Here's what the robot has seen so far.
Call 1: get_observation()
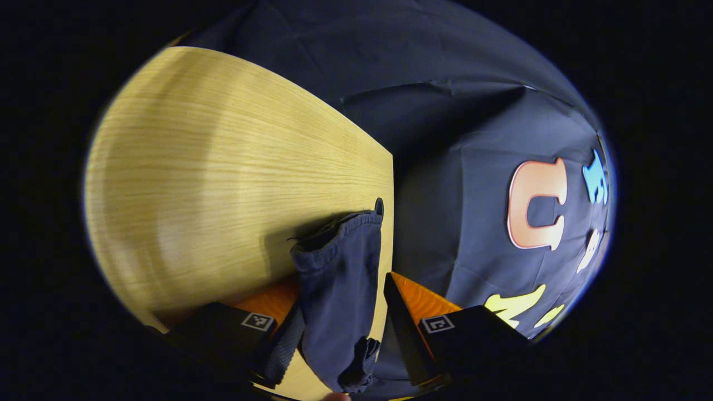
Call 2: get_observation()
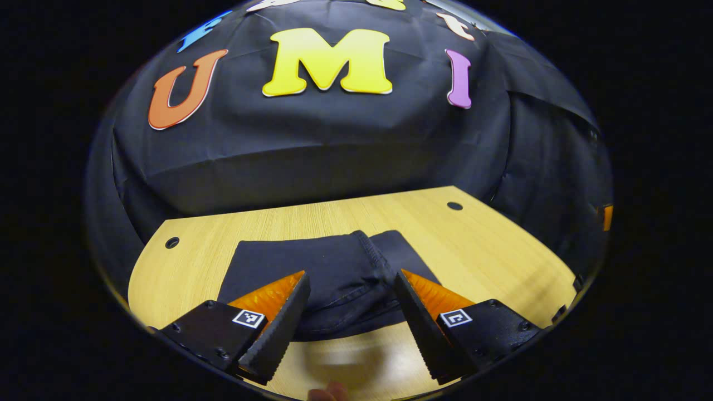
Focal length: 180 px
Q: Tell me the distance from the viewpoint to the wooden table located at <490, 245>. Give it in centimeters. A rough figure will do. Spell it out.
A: thirty-eight centimetres
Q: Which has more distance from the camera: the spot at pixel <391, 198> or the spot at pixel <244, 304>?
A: the spot at pixel <391, 198>
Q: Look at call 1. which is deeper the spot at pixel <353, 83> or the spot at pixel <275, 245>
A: the spot at pixel <353, 83>
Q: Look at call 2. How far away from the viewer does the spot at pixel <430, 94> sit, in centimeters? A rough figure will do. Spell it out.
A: forty-one centimetres
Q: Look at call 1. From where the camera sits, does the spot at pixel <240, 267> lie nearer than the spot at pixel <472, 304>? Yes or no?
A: yes
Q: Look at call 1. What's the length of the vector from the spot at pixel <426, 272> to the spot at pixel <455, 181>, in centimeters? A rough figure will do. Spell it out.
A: thirty centimetres
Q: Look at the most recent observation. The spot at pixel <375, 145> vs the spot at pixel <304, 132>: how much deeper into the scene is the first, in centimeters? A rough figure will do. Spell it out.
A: seven centimetres
